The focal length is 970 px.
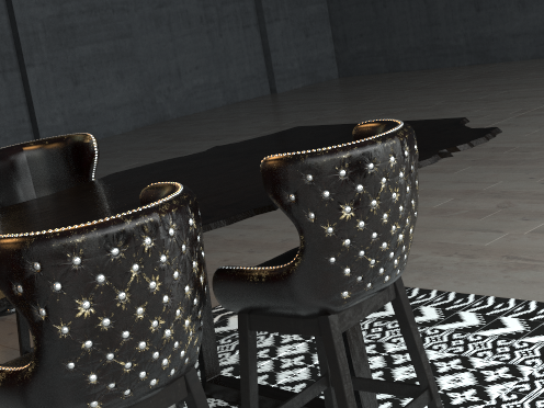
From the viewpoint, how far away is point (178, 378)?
2.21m

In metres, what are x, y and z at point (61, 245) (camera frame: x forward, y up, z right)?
(1.91, -0.08, -0.41)

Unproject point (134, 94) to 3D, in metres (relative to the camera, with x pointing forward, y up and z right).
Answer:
(15.16, 1.71, -2.16)

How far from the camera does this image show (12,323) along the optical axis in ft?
17.8

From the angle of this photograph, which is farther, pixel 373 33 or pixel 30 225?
pixel 373 33

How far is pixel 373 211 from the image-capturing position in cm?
243

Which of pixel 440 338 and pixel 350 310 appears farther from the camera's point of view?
pixel 440 338

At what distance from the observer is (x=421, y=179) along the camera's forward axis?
7.40 metres

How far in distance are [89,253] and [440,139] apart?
5.54 ft

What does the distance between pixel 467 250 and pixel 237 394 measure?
202 centimetres

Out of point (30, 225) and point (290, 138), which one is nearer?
point (30, 225)

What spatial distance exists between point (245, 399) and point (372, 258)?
597mm

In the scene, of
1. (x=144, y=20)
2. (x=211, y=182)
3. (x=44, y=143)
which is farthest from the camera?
(x=144, y=20)

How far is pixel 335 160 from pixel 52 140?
1868 mm

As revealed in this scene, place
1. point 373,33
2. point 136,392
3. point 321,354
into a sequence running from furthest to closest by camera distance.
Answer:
1. point 373,33
2. point 321,354
3. point 136,392

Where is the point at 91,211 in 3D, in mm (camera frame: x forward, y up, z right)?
(3095, -22, -574)

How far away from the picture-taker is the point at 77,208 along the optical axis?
125 inches

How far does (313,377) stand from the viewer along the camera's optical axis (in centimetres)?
388

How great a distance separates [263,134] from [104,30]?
411 cm

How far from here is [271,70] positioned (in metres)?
17.0

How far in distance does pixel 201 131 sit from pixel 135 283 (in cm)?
1136

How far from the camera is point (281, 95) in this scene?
16444 millimetres

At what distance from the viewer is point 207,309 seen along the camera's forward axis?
3822 mm
